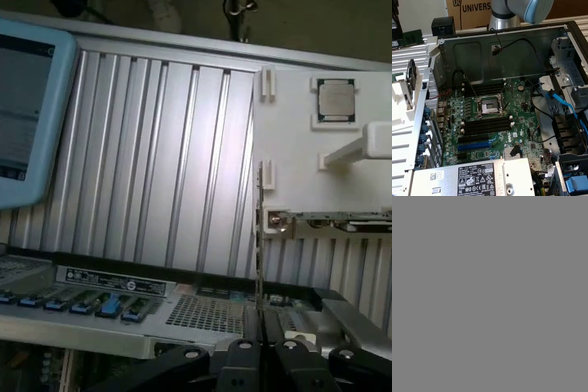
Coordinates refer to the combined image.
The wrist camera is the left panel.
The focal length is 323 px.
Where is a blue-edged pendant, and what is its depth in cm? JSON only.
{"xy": [8, 105], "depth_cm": 37.3}
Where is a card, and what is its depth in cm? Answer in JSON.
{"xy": [361, 222], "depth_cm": 32.1}
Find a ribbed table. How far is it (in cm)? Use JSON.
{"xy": [164, 164], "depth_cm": 40.0}
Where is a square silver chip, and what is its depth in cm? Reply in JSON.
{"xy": [336, 97], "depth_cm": 38.4}
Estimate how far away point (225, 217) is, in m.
0.40
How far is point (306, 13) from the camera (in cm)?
128.3
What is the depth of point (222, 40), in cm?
40.6
